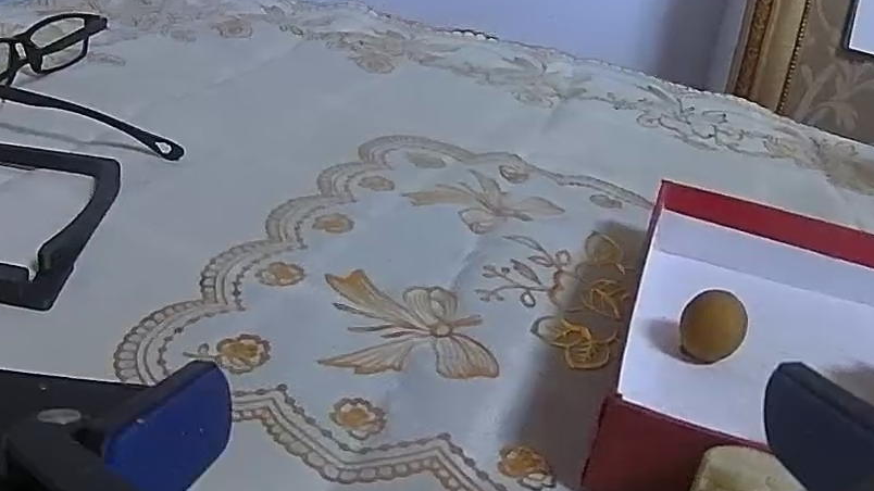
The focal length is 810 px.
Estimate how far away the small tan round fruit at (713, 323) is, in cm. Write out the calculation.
Real span ≈ 2.7 cm
Edge pixels: (713, 289), (713, 362)
Apparent span = 362 − 289 = 73 px
Distance from the camera = focal length × real span ÷ apparent span = 810 × 2.7 ÷ 73 = 30.0 cm
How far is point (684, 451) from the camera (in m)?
0.200
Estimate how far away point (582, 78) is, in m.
0.669
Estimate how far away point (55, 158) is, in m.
0.330
